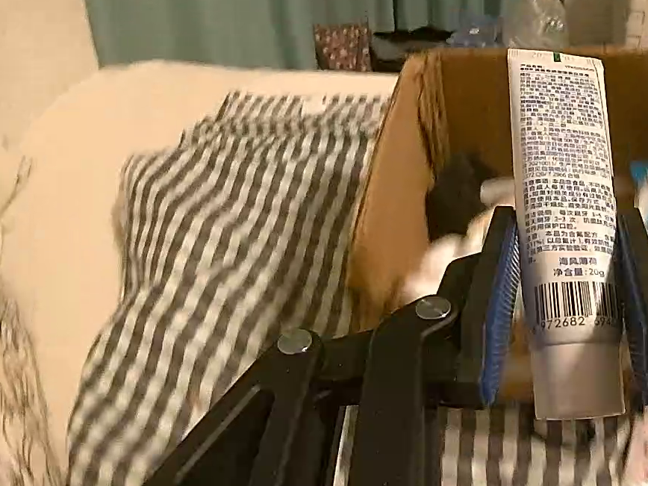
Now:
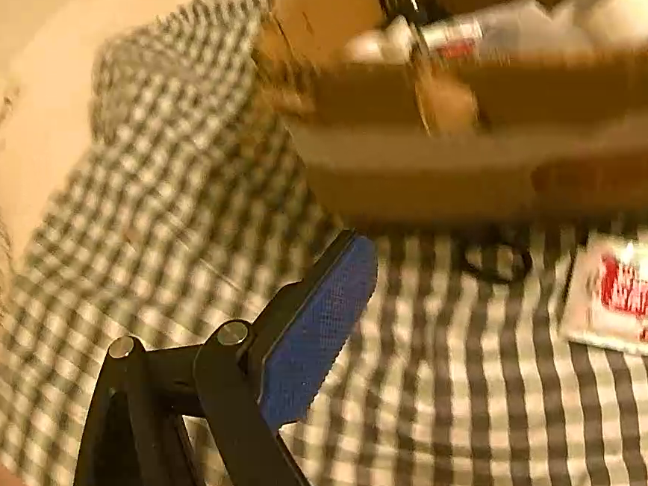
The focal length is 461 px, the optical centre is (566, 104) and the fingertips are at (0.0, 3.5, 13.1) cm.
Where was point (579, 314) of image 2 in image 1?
[638, 470]
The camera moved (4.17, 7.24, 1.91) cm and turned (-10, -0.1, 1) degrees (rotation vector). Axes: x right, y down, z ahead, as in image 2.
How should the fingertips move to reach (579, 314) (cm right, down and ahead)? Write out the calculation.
Same point in image 1: (638, 470)
Lens distortion: too large to triangulate
Depth by eye ≈ 23.3 cm
Right of the camera ≈ 0.7 cm
Down from the camera ≈ 11.4 cm
Offset = (right, down, depth) - fingertips = (0.7, 11.4, 23.3) - (0.0, 3.5, 13.1) = (0.7, 7.9, 10.2) cm
Between the fingers? no
